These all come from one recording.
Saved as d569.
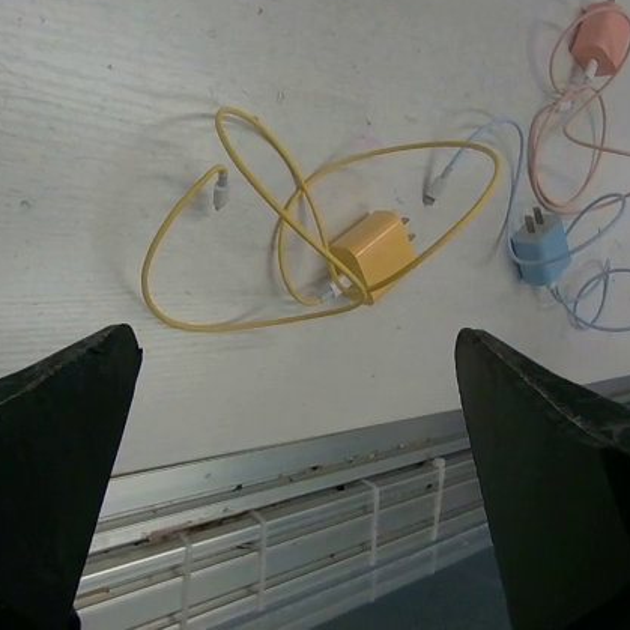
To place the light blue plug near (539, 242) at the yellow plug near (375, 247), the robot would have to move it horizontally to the left in the image.
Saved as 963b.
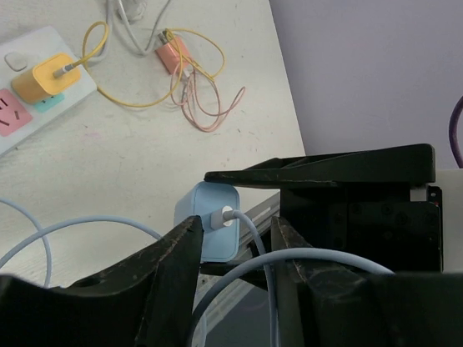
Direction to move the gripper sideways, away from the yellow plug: right.
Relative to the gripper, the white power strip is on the left.
